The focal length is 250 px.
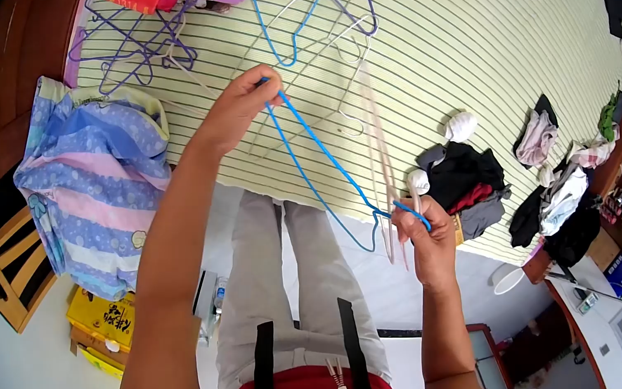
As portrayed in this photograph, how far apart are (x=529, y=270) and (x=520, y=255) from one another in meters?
0.136

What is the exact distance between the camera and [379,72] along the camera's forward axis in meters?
0.518

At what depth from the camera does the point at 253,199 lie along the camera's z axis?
0.808 m

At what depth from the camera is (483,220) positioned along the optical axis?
69.8cm

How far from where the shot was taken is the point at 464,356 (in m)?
0.276

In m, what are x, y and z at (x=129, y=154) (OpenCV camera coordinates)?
(-0.535, -0.121, 0.598)

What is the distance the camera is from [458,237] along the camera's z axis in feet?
2.393

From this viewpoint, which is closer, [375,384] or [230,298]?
[375,384]

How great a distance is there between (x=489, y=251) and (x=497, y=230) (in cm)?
12.4

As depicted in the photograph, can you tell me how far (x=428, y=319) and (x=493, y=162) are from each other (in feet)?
1.874

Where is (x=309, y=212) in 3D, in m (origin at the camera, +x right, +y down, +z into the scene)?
(-0.004, 0.058, 0.794)

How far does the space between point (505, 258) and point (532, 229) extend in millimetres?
258

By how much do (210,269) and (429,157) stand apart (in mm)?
1226

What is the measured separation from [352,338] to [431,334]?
0.417 ft

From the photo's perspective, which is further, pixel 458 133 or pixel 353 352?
pixel 458 133

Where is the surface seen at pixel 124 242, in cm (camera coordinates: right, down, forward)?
(-55.0, 13.4, 58.5)

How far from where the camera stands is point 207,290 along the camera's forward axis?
1181mm

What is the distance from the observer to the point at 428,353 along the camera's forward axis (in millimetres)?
311

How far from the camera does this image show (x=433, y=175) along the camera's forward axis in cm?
63.9

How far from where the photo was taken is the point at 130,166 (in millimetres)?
590
